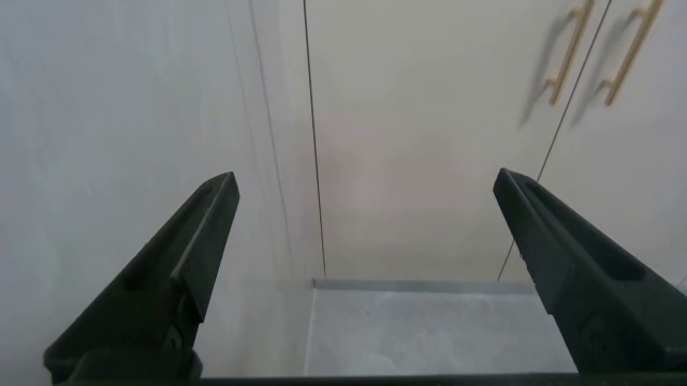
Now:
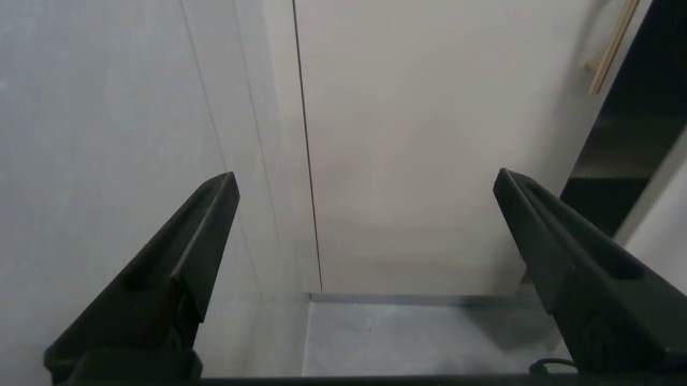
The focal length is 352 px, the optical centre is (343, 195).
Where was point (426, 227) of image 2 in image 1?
[417, 218]
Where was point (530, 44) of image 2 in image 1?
[499, 63]
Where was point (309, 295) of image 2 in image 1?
[313, 280]
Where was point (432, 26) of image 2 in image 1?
[417, 48]
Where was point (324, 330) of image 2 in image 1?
[327, 314]
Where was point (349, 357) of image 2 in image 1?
[350, 337]
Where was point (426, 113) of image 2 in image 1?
[414, 119]
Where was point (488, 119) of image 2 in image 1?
[467, 124]
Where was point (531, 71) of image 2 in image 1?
[501, 84]
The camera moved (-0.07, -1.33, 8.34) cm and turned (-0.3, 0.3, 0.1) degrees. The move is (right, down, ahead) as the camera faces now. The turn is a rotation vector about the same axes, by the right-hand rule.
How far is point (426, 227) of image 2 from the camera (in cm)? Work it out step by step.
In image 1: (417, 218)
Lens distortion: small
Without the rotation = (417, 218) rotated by (0.3, -0.3, -0.1) degrees = (415, 216)
Shift in x = 415 - 426 = -11 px
Pixels from centre = 415 - 343 = 72 px
Depth = (focal length * move right - pixels from centre * move ahead) / shift = (352 * (-0.07) - 72 * 8.34) / (-11) = (-24.64 - 600.48) / (-11) = -625.12 / (-11) = 56.8 cm
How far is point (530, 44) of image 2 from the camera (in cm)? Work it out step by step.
In image 1: (499, 63)
Lens distortion: small
Without the rotation = (499, 63) rotated by (0.3, -0.3, -0.1) degrees = (497, 61)
Shift in x = 497 - 530 = -33 px
Pixels from centre = 497 - 343 = 154 px
Depth = (focal length * move right - pixels from centre * move ahead) / shift = (352 * (-0.07) - 154 * 8.34) / (-33) = (-24.64 - 1284.36) / (-33) = -1309 / (-33) = 39.7 cm
